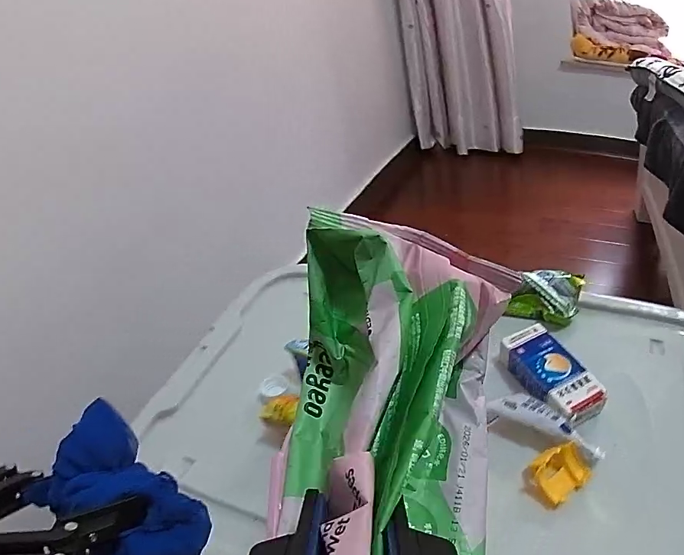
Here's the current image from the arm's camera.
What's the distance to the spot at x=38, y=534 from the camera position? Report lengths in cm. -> In camera coordinates, the spot at x=38, y=534 has a depth of 16.3 centimetres.
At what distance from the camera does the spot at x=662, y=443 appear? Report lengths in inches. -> The distance between the lens and the spot at x=662, y=443 is 13.3 inches.
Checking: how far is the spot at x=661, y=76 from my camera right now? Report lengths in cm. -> In this image, the depth of the spot at x=661, y=76 is roughly 88.9 centimetres.
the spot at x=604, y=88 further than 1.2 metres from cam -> yes
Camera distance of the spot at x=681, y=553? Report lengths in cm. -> The camera sees the spot at x=681, y=553 at a depth of 24.8 centimetres.
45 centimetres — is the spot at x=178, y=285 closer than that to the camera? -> no
